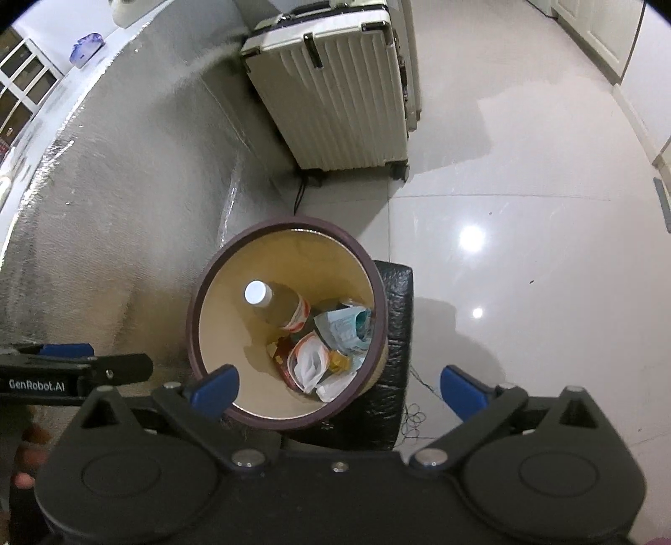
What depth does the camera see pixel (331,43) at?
492 mm
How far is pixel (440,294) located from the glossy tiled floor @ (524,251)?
285 mm
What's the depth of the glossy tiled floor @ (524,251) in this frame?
777 mm
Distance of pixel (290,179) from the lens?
902 mm
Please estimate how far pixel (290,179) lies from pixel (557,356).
920 mm
